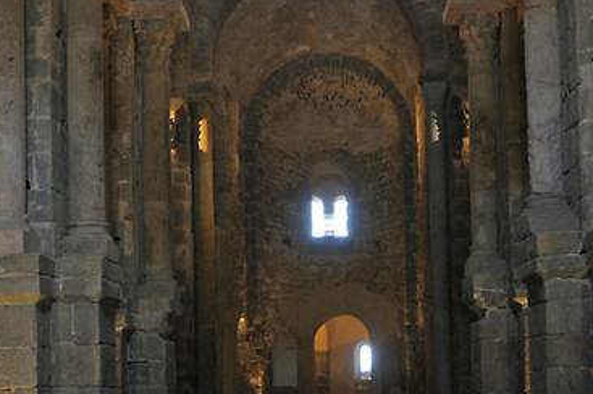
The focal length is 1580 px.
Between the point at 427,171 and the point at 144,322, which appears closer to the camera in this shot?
the point at 144,322

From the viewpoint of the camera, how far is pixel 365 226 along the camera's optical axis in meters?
33.5

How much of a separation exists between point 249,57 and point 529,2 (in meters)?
14.8

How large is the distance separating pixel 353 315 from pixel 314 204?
8.20 ft

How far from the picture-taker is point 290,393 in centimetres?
3253

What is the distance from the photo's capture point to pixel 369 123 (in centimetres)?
3354

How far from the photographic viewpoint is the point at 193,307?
79.9 feet

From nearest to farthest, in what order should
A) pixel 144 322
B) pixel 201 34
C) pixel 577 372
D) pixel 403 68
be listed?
pixel 577 372
pixel 144 322
pixel 201 34
pixel 403 68

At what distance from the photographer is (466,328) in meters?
23.5

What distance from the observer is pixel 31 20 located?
13430 millimetres

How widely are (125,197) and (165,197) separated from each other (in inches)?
48.8

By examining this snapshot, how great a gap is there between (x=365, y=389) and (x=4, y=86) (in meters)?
25.6

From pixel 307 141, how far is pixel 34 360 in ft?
70.3

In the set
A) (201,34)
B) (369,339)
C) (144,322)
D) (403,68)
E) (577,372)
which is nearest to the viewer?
(577,372)

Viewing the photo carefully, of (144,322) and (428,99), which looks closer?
(144,322)

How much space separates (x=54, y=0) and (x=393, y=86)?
18426mm

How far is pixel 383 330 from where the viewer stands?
33.0 metres

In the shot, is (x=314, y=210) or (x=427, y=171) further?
(x=314, y=210)

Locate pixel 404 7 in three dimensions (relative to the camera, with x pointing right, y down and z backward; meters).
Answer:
(1.72, -3.02, -25.00)

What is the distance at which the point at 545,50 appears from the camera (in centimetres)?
1480

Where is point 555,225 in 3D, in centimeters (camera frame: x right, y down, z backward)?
(235, 26, -1438)

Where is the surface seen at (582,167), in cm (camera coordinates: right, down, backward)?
(247, -26, -1361)

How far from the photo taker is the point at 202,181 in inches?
1018
